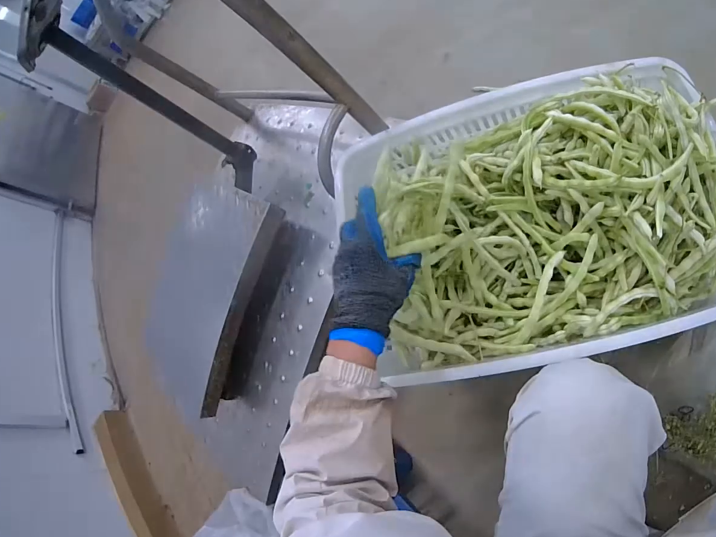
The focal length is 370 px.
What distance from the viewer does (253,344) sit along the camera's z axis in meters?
0.881

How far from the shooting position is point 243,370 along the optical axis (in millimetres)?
885

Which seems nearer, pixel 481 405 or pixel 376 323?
pixel 376 323

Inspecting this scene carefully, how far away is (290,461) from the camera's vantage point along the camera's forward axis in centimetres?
31.6

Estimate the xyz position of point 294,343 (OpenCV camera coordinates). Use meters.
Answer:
(-0.143, 0.159, 0.799)

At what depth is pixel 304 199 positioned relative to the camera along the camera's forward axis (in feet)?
2.832

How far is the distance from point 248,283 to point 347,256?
0.465 metres

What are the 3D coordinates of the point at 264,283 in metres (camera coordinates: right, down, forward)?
(-0.229, 0.032, 0.879)

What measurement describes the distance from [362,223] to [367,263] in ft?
0.155

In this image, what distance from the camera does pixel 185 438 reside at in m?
1.344

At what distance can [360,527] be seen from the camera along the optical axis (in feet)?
0.632

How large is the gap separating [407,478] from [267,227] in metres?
0.672

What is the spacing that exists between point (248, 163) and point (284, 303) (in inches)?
13.66

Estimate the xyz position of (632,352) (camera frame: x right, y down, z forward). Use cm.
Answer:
(54.6, 16.9, 58.7)

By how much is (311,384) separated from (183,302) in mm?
806

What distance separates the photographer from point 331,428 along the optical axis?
0.316 metres

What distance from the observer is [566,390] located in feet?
0.856

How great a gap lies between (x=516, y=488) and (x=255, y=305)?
0.725 m

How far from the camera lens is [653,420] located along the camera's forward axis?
10.15 inches
